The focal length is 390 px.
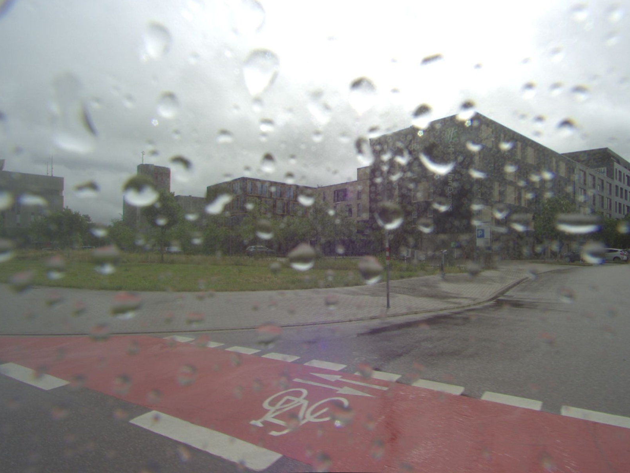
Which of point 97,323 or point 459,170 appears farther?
point 459,170

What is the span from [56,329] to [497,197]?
48052 millimetres

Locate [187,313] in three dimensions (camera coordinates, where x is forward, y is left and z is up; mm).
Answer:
(8356, 2712, -1580)

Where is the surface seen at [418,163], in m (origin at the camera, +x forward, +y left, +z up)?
(48.34, -13.12, 8.78)

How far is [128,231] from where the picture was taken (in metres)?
80.2

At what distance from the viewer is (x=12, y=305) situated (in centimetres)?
919

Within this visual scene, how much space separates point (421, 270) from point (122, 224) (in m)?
73.0

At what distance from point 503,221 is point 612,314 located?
42360 mm

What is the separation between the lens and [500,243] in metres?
46.5

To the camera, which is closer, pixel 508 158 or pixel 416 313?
pixel 416 313

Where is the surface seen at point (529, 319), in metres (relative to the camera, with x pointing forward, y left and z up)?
(7.71, -4.42, -1.64)

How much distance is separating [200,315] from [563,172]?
6905 centimetres

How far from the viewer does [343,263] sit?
25.1 meters

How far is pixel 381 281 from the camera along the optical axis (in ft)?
51.8

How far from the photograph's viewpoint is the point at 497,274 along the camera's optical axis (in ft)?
67.1

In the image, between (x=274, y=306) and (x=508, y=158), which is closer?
(x=274, y=306)

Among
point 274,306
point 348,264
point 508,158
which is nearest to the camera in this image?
point 274,306

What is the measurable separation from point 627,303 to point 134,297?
43.6ft

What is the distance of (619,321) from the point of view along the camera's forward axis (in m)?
7.48

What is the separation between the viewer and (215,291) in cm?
1186

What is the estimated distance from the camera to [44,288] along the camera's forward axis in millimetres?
12288

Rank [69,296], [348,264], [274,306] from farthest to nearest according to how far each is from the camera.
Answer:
[348,264] → [69,296] → [274,306]

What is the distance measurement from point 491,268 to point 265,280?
1646cm
